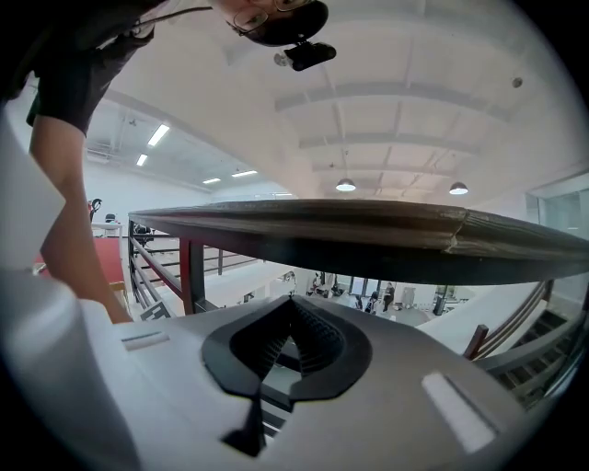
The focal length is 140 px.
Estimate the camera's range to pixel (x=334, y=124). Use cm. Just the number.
257.2

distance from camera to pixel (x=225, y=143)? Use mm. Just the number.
1564

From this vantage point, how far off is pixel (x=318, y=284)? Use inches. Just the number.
255.6

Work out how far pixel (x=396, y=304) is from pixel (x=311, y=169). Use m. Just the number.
7.071

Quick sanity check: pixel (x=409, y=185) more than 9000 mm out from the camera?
no

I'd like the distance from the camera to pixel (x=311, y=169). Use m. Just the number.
4.556

